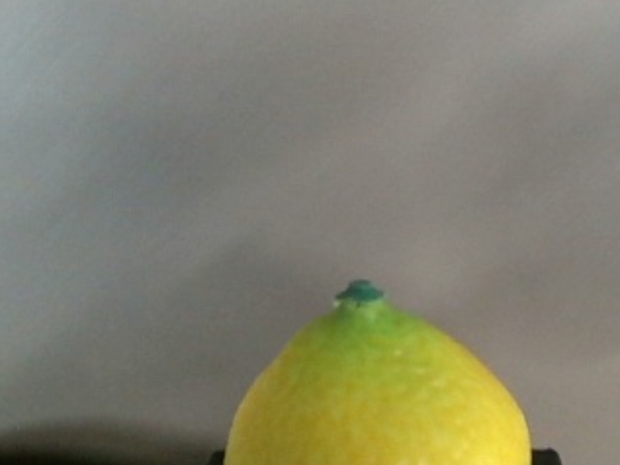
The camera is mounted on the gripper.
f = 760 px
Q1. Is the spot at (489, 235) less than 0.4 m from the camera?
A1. yes

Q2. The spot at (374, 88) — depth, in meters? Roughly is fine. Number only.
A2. 0.21

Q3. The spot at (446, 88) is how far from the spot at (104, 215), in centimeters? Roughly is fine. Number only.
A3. 11

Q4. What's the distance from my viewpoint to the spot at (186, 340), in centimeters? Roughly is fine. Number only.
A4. 26

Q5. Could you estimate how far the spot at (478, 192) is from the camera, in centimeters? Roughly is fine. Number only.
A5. 22

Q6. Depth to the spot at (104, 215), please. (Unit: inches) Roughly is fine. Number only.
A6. 9

